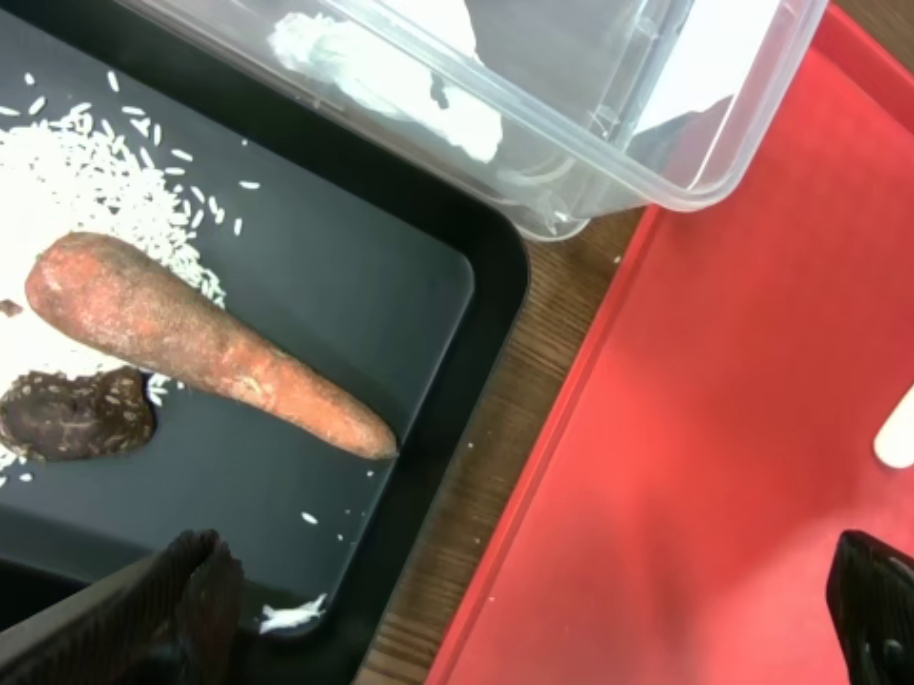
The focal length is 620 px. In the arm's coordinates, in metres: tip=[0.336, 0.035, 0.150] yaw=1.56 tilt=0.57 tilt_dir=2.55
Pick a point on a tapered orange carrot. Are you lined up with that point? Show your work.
Tapered orange carrot: pixel (103, 293)
Spot straight below the gripper: (398, 434)
Error right in the image ≈ -0.090 m
Error up in the image ≈ 0.048 m
Image right, in the arm's axes = (cos(yaw), sin(yaw)) = (cos(1.56), sin(1.56)) = (0.011, 1.000)
Image up, in the arm's axes = (-sin(yaw), cos(yaw)) = (-1.000, 0.011)
Move = error right × image right + error up × image up = -0.090 × (0.011, 1.000) + 0.048 × (-1.000, 0.011) = (-0.049, -0.089) m
Target = tip + move = (0.336, 0.035) + (-0.049, -0.089) = (0.287, -0.054) m
Length of the move = √((-0.049)² + (-0.089)²) = 0.102 m
Lined up (within 0.02 m)? 0.102 ≥ 0.02, so no
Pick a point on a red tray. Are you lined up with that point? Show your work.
Red tray: pixel (775, 320)
Spot straight below the gripper: (398, 434)
Error right in the image ≈ 0.186 m
Error up in the image ≈ 0.050 m
Image right, in the arm's axes = (cos(yaw), sin(yaw)) = (cos(1.56), sin(1.56)) = (0.011, 1.000)
Image up, in the arm's axes = (-sin(yaw), cos(yaw)) = (-1.000, 0.011)
Move = error right × image right + error up × image up = 0.186 × (0.011, 1.000) + 0.050 × (-1.000, 0.011) = (-0.048, 0.187) m
Target = tip + move = (0.336, 0.035) + (-0.048, 0.187) = (0.288, 0.222) m
Length of the move = √((-0.048)² + 0.187²) = 0.193 m
Lined up (within 0.02 m)? 0.193 ≥ 0.02, so no
